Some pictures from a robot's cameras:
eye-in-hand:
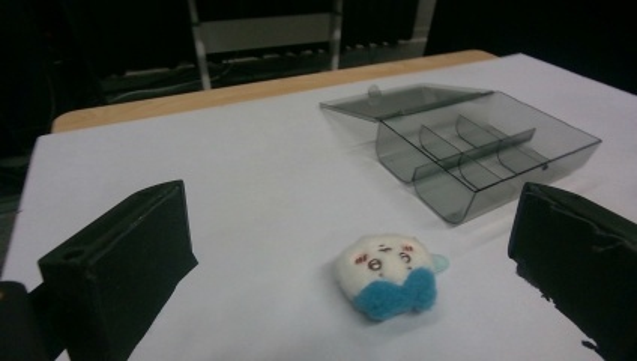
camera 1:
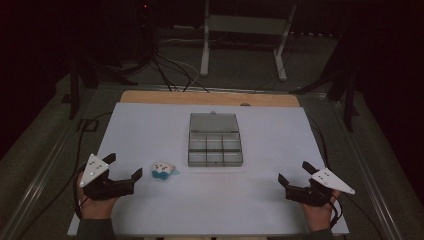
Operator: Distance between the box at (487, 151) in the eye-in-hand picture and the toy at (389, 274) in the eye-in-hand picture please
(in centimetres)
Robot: ~21.6 centimeters
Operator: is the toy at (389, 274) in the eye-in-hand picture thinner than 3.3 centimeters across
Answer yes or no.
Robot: no
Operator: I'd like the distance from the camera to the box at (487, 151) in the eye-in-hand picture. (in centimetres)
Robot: ~34.6 centimeters
